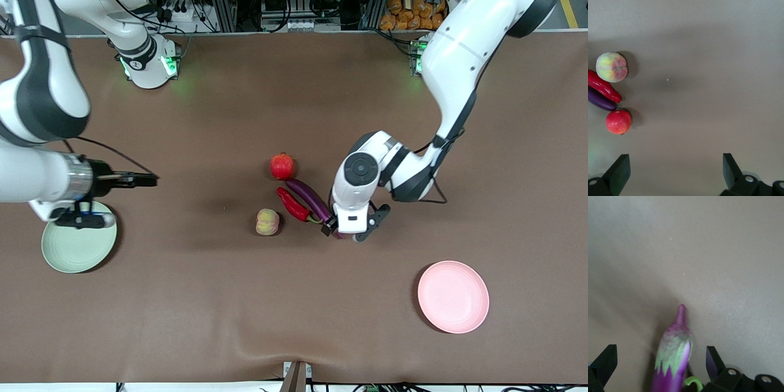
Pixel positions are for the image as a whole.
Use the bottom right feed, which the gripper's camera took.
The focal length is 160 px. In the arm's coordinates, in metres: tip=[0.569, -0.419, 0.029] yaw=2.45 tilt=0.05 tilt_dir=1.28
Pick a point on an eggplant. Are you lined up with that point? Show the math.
Eggplant: pixel (672, 360)
Going straight down, the gripper lands at: (662, 351)
Offset right in the picture ≈ 0.012 m
Offset up in the picture ≈ -0.006 m
Picture right, in the arm's axes = (cos(yaw), sin(yaw)) = (cos(2.45), sin(2.45)) = (-0.770, 0.638)
Picture up, in the arm's axes = (-sin(yaw), cos(yaw)) = (-0.638, -0.770)
Move = offset right × picture right + offset up × picture up = 0.012 × (-0.770, 0.638) + (-0.006) × (-0.638, -0.770) = (-0.005, 0.012) m
New position = tip + move = (0.569, -0.419) + (-0.005, 0.012) = (0.564, -0.407) m
Length of the move = √((-0.005)² + 0.012²) = 0.013 m
Lined up (within 0.02 m)? 0.013 < 0.02, so yes
